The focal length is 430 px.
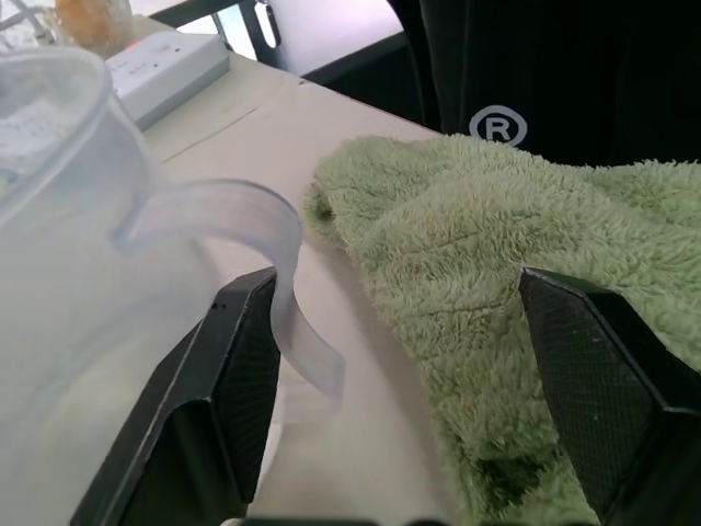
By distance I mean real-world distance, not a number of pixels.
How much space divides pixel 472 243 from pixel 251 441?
7.3 cm

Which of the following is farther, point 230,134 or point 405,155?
point 230,134

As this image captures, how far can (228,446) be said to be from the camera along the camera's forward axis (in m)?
0.063

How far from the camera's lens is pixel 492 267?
10.8cm

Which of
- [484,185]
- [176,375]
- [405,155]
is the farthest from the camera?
[405,155]

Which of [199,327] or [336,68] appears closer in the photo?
[199,327]

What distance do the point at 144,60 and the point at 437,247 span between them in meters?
0.335

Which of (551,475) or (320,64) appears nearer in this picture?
(551,475)

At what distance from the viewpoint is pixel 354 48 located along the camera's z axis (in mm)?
872

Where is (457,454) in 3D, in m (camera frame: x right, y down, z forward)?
(0.024, 0.042, 0.094)

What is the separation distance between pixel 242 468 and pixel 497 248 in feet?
0.257

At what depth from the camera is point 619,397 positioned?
64 millimetres

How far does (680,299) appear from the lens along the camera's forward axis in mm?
91

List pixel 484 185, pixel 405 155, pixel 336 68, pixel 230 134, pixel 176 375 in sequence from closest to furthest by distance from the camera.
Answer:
pixel 176 375 < pixel 484 185 < pixel 405 155 < pixel 230 134 < pixel 336 68

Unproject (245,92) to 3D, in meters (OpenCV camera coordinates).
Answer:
(-0.077, -0.131, 0.332)

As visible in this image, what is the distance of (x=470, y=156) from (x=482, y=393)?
99mm

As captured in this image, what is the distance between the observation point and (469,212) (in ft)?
0.382

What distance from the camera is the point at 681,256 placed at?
0.097m

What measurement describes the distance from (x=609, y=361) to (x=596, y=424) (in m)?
0.012

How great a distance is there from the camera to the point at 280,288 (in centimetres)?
9.3

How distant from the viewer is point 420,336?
0.352 ft

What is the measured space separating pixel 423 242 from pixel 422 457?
0.057 m

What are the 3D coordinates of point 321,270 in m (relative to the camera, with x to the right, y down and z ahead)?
(-0.009, 0.003, 0.171)
